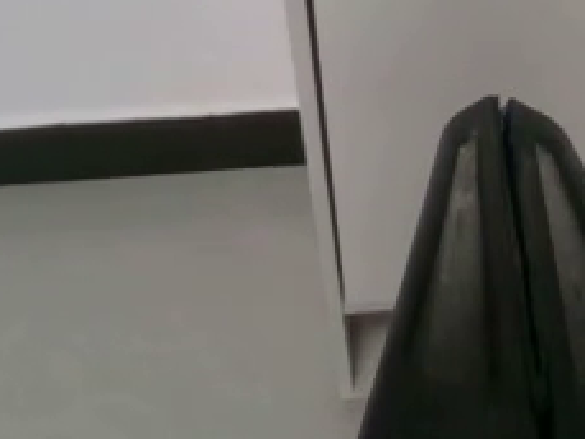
Which of these is closer to the viewer: point 14,264 or point 478,88?
Point 478,88

Tell me the distance from the viewpoint to point 75,274. [cm]
68.0 cm

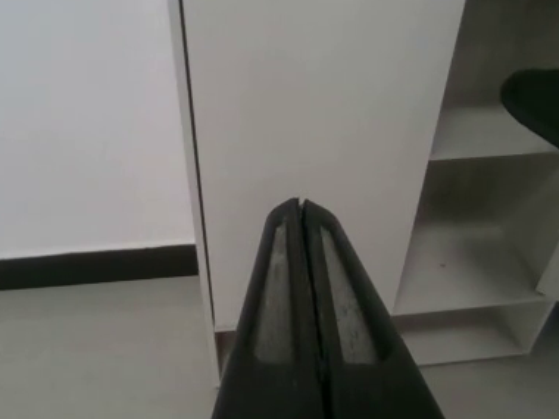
Which of these is closer to the viewer: point 361,243 or the grey floor at pixel 12,393?
Point 361,243

Tell me the distance from the viewpoint to point 405,90. [cm]
42.0 cm

